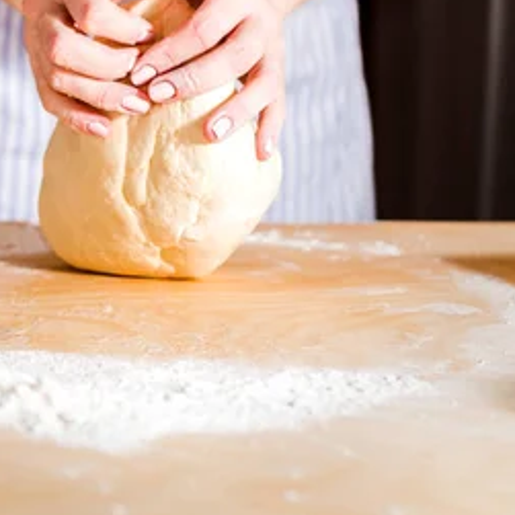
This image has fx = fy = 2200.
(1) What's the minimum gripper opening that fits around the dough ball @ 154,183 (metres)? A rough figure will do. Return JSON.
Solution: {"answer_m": 0.12}
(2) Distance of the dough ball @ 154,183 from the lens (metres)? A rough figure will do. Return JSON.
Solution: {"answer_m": 1.15}
